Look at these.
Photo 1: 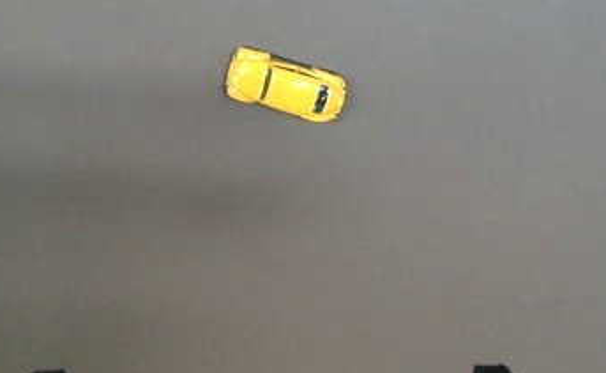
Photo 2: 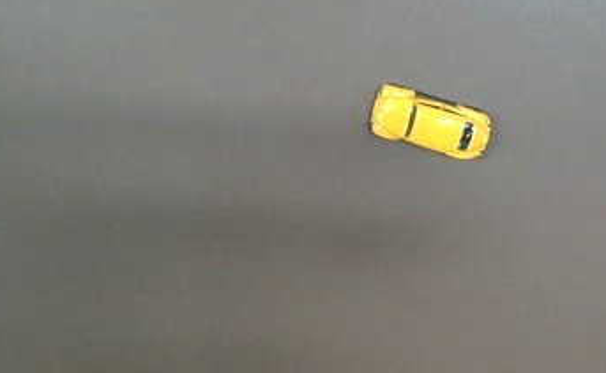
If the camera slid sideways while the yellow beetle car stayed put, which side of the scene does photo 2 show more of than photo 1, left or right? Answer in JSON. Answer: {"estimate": "left"}
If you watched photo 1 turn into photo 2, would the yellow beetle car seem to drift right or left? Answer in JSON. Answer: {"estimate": "right"}
